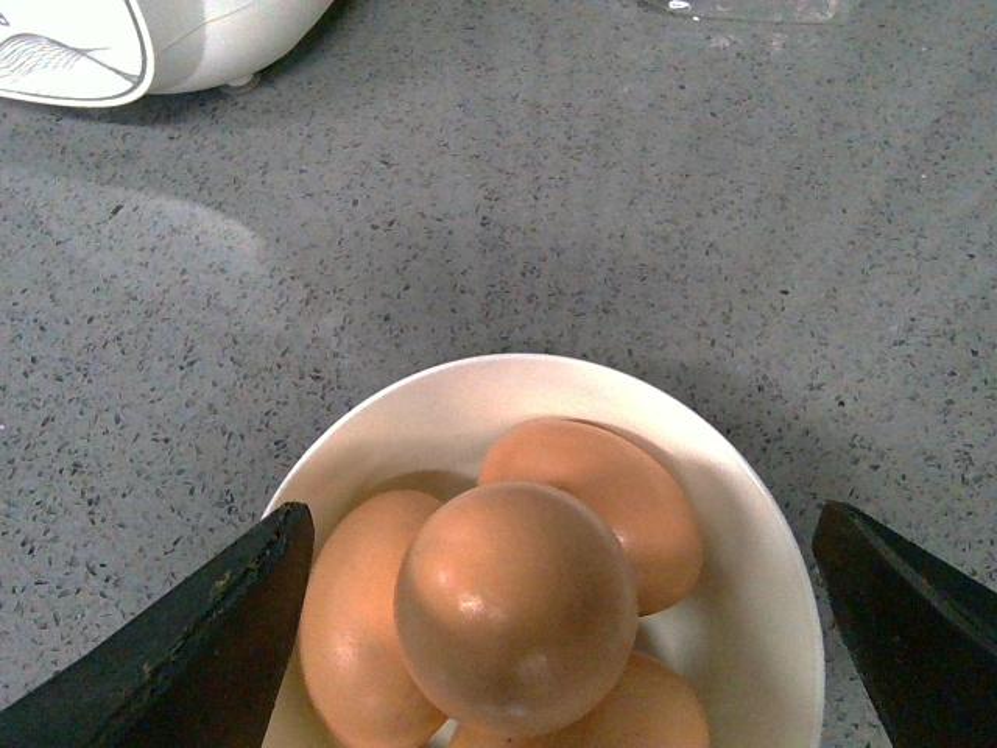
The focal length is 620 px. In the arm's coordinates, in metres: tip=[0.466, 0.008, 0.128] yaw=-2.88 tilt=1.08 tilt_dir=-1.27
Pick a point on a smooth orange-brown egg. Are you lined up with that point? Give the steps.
Smooth orange-brown egg: pixel (580, 458)
Spot straight below the gripper: (548, 520)
Offset right in the image: about 0.007 m
Offset up in the image: about 0.023 m
Image right, in the arm's axes = (cos(yaw), sin(yaw)) = (cos(-2.88), sin(-2.88)) = (-0.966, -0.259)
Image up, in the arm's axes = (-sin(yaw), cos(yaw)) = (0.259, -0.966)
Move = offset right * image right + offset up * image up = 0.007 * (-0.966, -0.259) + 0.023 * (0.259, -0.966) = (-0.001, -0.024) m
Goal = tip + move = (0.466, 0.008) + (-0.001, -0.024) = (0.465, -0.016) m
Distance to move = sqrt((-0.001)^2 + (-0.024)^2) = 0.024 m
Lined up (within 0.02 m)? 0.024 >= 0.02, so no
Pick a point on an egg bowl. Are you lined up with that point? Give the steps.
Egg bowl: pixel (773, 661)
Spot straight below the gripper: (548, 520)
Offset right in the image: about 0.043 m
Offset up in the image: about -0.017 m
Image right, in the arm's axes = (cos(yaw), sin(yaw)) = (cos(-2.88), sin(-2.88)) = (-0.966, -0.259)
Image up, in the arm's axes = (-sin(yaw), cos(yaw)) = (0.259, -0.966)
Move = offset right * image right + offset up * image up = 0.043 * (-0.966, -0.259) + (-0.017) * (0.259, -0.966) = (-0.046, 0.005) m
Goal = tip + move = (0.466, 0.008) + (-0.046, 0.005) = (0.420, 0.013) m
Distance to move = sqrt((-0.046)^2 + 0.005^2) = 0.046 m
Lined up (within 0.02 m)? 0.046 >= 0.02, so no
